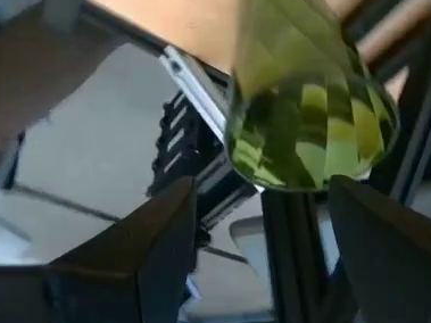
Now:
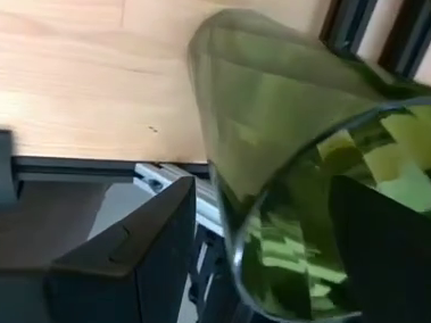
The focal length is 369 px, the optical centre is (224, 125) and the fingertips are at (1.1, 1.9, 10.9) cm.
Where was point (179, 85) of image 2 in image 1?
[228, 3]
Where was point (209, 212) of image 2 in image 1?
[207, 104]
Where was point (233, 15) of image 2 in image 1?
out of view
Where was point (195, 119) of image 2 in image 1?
[230, 34]
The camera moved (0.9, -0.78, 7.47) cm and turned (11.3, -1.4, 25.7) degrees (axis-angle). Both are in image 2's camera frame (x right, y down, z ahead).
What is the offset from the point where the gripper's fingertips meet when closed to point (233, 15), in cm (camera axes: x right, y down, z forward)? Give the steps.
Match in image 1: out of view, so can't triangulate
Depth by eye: about 21.8 cm
Right of the camera = (x - centre x) * depth / focal length = (233 - 224) * 21.8 / 369 = 0.5 cm
Down from the camera = (y - centre y) * depth / focal length = (15 - 125) * 21.8 / 369 = -6.5 cm
From the fingertips = (right, down, depth) - fingertips = (0.5, -6.5, 21.8) - (1.1, 1.9, 10.9) = (-0.6, -8.4, 10.9) cm
Is that point where the fingertips would close? no
